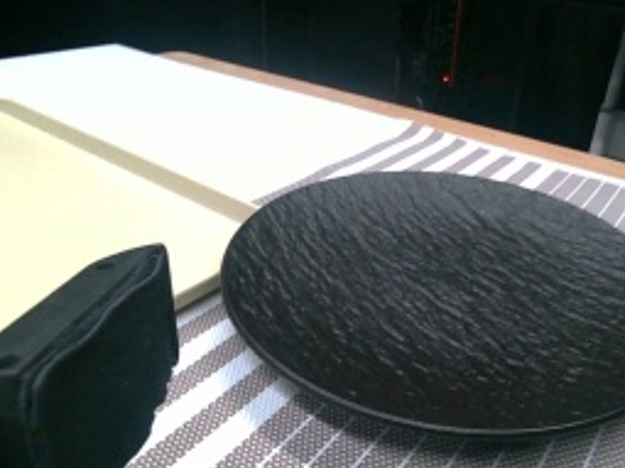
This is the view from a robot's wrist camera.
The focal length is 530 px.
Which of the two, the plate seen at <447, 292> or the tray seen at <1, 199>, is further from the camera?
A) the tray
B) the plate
A)
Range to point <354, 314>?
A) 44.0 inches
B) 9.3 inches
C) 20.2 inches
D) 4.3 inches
B)
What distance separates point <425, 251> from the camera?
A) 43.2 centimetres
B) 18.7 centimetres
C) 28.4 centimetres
C)
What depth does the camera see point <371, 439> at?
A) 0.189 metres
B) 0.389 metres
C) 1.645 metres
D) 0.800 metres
A)
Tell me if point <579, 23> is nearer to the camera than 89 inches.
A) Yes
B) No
A)
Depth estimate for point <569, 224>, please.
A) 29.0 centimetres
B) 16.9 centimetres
A)
